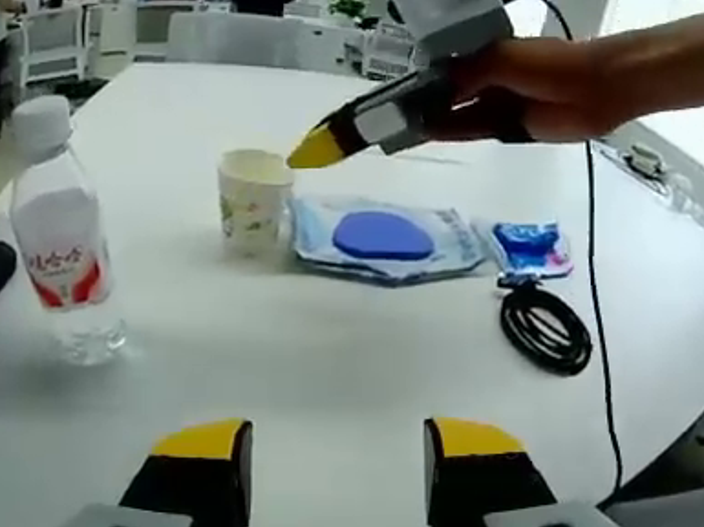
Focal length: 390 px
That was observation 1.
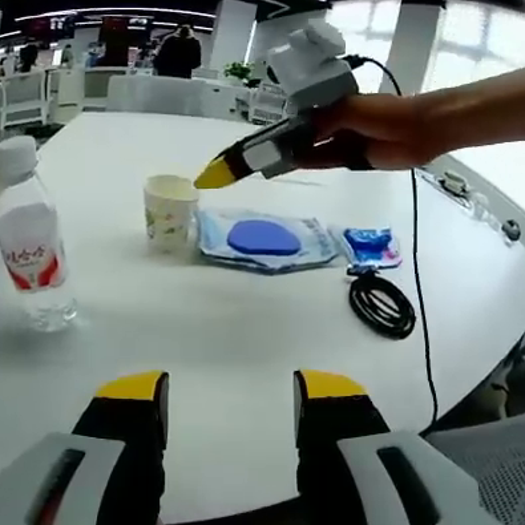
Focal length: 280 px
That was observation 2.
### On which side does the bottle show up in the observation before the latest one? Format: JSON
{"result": "left"}

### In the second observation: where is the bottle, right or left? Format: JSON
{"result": "left"}

